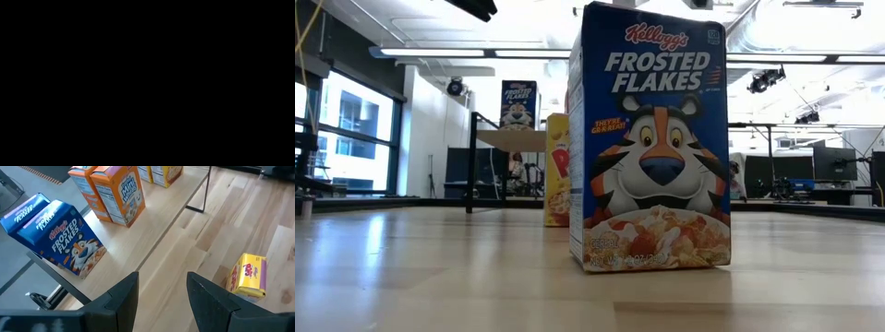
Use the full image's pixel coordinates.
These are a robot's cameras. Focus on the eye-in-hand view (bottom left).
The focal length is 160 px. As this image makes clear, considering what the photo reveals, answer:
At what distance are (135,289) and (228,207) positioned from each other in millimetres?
524

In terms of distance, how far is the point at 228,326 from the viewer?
58 millimetres

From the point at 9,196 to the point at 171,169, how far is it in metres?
3.099

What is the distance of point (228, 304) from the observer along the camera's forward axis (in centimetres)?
6.2

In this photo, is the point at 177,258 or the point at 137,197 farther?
the point at 177,258

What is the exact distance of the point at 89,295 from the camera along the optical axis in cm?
27.5

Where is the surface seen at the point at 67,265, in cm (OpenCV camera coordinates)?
(-12.5, 2.7, 25.1)

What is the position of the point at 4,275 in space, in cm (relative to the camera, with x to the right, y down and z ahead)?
(-149.8, 27.6, 167.7)

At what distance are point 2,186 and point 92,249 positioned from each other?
3.465m

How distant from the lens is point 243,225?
1.523 ft

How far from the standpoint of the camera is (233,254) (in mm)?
423

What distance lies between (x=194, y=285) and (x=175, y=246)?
385 mm

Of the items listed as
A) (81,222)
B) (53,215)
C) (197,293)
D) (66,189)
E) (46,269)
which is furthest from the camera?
(66,189)

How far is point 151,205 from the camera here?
0.367 metres

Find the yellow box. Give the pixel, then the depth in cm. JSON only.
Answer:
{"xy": [248, 276], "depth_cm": 26.3}

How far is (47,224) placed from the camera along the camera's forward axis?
208mm

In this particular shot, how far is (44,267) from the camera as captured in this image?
28.9cm

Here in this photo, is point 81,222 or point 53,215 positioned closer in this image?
point 53,215
